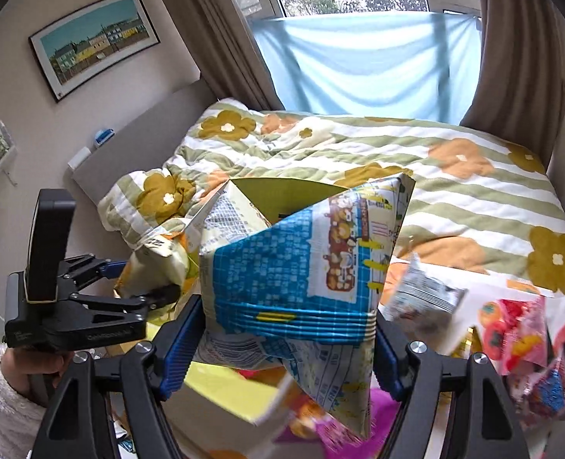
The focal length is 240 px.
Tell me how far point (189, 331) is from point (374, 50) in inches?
54.52

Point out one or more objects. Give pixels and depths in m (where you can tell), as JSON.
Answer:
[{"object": "blue cloth", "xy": [367, 62], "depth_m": 0.984}, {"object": "fluffy white sleeve", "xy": [3, 403]}, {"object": "cake packet", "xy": [158, 260], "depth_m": 0.167}]

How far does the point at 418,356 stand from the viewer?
6.3 cm

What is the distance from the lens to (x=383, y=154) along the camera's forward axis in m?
0.815

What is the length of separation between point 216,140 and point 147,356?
3.724 ft

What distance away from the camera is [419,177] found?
0.683 m

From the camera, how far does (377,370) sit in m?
0.076

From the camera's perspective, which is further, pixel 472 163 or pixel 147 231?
pixel 147 231

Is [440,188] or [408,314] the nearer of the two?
[408,314]

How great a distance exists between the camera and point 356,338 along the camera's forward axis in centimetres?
7.2

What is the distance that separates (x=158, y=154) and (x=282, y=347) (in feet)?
4.231

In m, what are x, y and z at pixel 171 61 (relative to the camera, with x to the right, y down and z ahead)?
(-0.654, -1.018, 1.039)

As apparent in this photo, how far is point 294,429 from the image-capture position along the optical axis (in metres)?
0.182

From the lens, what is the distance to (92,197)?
0.852 meters

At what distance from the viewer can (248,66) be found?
1.148 metres

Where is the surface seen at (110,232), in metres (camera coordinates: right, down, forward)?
(-0.889, 0.010, 0.995)

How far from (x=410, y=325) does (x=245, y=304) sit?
244 mm
